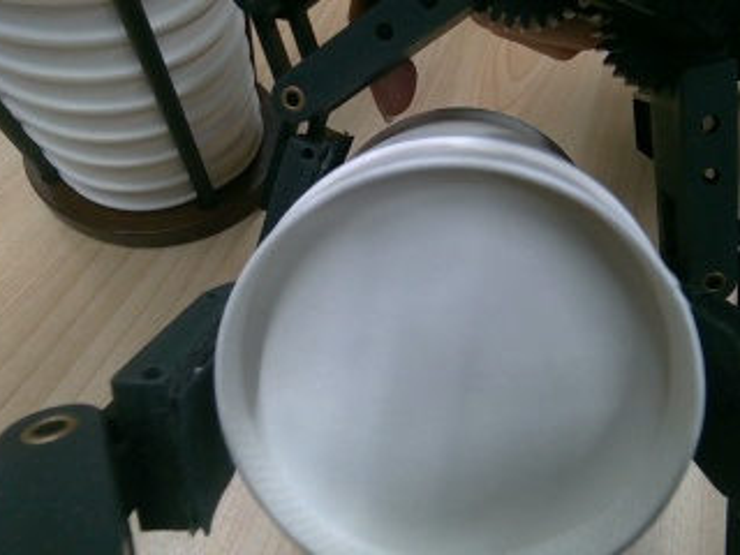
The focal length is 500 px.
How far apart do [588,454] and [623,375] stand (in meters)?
0.013

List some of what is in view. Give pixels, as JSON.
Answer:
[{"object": "black wire holder", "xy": [142, 220]}]

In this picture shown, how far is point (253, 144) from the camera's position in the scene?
219 millimetres

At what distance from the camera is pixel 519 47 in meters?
0.295

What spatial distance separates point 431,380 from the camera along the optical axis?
0.232 feet

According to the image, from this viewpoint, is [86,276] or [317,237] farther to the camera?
[86,276]

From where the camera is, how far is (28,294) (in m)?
0.199

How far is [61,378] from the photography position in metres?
0.184

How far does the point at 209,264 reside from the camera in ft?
0.689

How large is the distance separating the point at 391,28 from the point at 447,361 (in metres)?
0.069

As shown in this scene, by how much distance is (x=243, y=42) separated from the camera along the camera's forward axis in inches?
7.36

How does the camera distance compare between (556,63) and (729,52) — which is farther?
(556,63)

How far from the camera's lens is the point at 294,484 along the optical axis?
0.076 meters

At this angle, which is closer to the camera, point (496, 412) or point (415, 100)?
point (496, 412)

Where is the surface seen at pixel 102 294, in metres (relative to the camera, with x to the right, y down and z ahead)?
(-0.103, 0.007, 0.201)

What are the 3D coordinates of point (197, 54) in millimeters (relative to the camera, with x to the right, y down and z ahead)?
(-55, -71, 163)

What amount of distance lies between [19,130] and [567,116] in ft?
0.820

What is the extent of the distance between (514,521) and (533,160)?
0.053m
